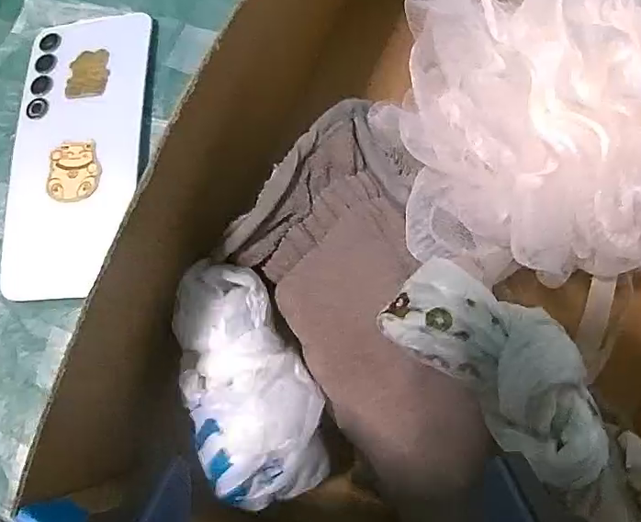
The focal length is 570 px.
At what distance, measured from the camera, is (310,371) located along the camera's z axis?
20.6 cm

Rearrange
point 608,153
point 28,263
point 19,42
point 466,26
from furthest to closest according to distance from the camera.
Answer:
point 19,42, point 28,263, point 466,26, point 608,153

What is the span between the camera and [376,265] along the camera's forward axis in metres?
0.199

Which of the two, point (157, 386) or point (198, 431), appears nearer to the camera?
point (198, 431)

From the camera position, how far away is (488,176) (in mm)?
191

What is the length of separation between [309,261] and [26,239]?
0.500ft

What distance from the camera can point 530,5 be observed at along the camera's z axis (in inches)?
7.04

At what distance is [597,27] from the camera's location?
0.160 metres

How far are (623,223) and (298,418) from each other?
5.25 inches

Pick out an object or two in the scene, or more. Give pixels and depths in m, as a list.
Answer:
- white phone (81, 163): 0.263 m

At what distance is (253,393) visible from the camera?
19.7 centimetres

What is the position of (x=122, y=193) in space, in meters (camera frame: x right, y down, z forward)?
(-0.095, -0.034, 0.260)

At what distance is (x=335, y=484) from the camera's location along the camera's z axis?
23.2cm

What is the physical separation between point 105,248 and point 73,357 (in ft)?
0.403

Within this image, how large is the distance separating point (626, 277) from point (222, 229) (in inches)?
6.67

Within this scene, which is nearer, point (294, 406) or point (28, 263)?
point (294, 406)

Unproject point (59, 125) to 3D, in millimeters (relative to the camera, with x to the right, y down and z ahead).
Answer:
(-136, -73, 267)

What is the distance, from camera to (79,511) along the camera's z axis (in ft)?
0.482
